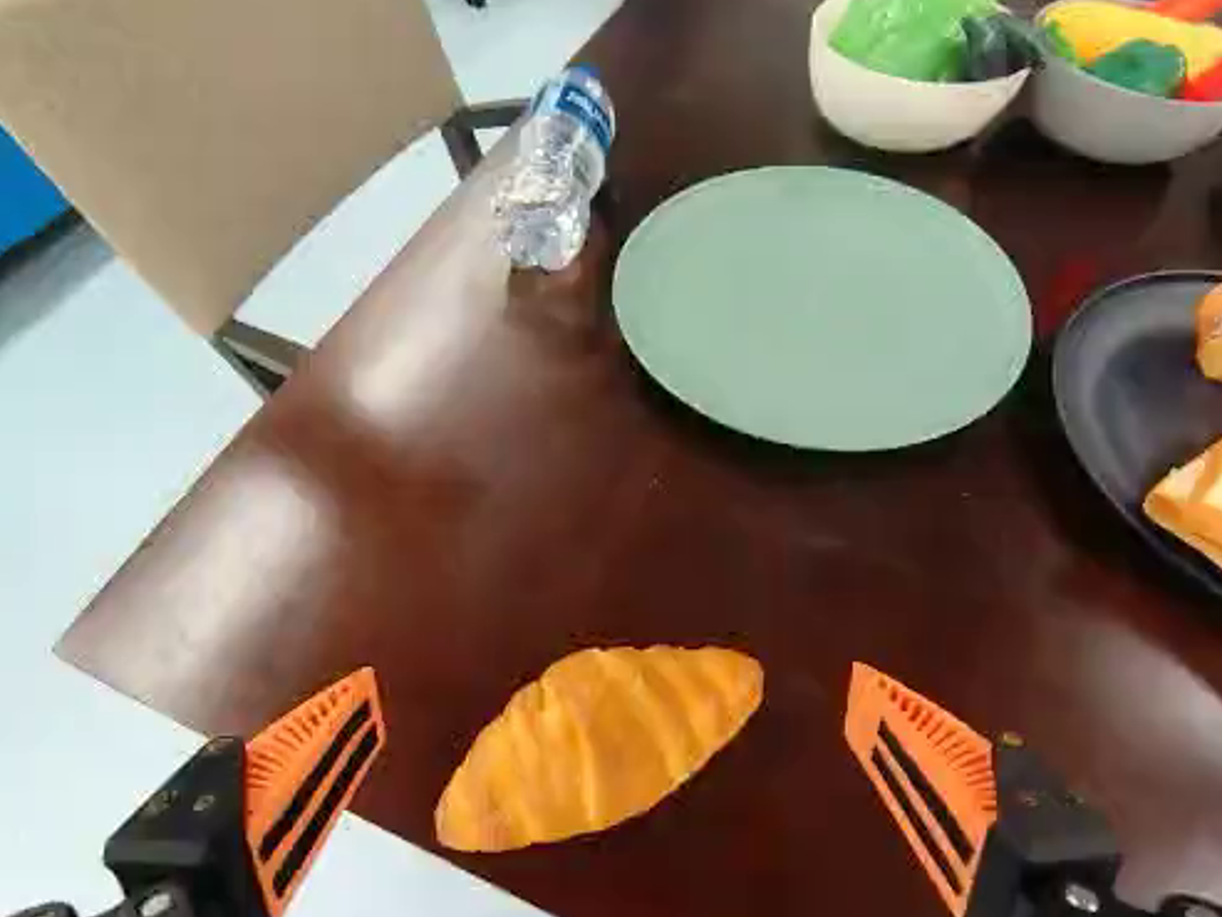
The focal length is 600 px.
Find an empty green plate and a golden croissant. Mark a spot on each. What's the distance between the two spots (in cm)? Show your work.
Empty green plate: at (821, 311), depth ≈ 38.4 cm
Golden croissant: at (601, 747), depth ≈ 22.2 cm
Offset in the image plane ≈ 26.4 cm
Depth offset = 38.4 - 22.2 = 16.2 cm
Straight-line distance = sqrt(offset in the image plane^2 + depth offset^2) = sqrt(26.4^2 + 16.2^2) = 31.0 cm
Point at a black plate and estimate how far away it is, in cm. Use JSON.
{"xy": [1111, 405], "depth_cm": 33.8}
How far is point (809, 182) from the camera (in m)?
0.43
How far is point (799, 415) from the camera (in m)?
0.34
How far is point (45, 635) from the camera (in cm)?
104.8
